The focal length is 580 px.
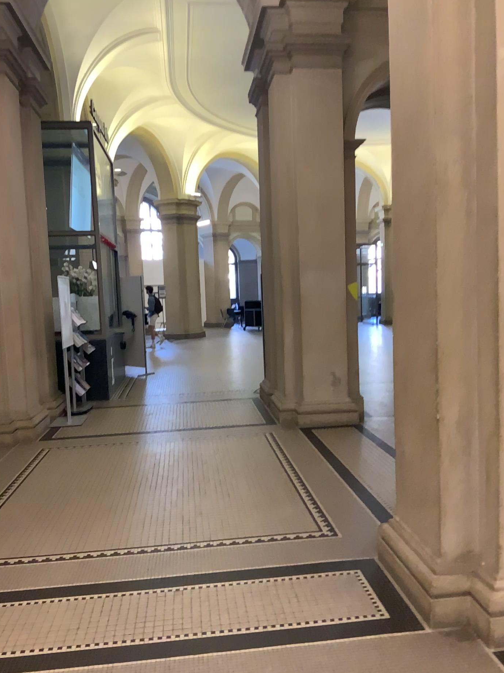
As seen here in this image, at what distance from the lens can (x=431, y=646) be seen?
2470 mm

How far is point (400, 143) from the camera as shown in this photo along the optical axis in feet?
9.31

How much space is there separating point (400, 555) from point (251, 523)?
1.13 meters

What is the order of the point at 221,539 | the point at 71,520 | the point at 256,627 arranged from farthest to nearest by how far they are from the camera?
the point at 71,520, the point at 221,539, the point at 256,627

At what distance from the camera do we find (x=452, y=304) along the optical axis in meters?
2.65

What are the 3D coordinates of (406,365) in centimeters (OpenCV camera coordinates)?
(76, 14, 285)

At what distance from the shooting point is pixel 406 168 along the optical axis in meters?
2.76

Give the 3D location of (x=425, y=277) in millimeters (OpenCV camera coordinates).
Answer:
(813, -275, 2714)

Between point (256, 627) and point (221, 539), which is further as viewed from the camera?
point (221, 539)

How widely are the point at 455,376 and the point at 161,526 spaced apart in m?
2.18

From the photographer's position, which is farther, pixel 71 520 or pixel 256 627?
pixel 71 520

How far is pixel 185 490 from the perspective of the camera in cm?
446

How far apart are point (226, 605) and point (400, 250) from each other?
191 centimetres

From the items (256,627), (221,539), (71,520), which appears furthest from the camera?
(71,520)

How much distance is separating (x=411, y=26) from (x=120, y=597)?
3133mm

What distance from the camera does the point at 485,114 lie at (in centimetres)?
247

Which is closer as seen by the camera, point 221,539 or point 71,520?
point 221,539

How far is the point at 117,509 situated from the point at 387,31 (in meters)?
3.42

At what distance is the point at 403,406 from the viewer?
9.50 feet

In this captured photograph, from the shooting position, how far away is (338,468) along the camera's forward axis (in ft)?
15.7

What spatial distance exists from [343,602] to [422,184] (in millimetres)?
2010

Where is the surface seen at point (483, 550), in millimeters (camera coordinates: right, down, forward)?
(1052, 974, 2651)

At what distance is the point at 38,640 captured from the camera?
259cm
